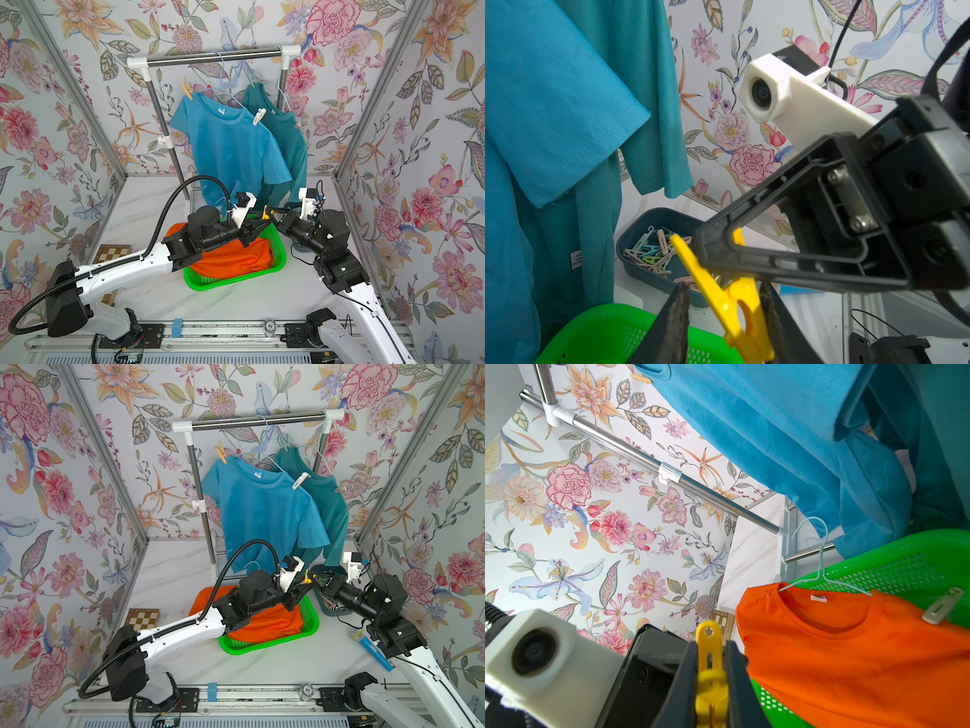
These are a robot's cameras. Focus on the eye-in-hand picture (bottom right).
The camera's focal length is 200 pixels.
Of the white clothespin at (942, 605) and the orange t-shirt at (852, 657), the one sitting further away is the orange t-shirt.
The estimated depth of the spot at pixel (563, 670) from the camera is 11 centimetres.
The orange t-shirt at (852, 657) and the white clothespin at (942, 605) are 13 centimetres apart.
The spot at pixel (814, 542) appears at a camera distance of 53 centimetres.
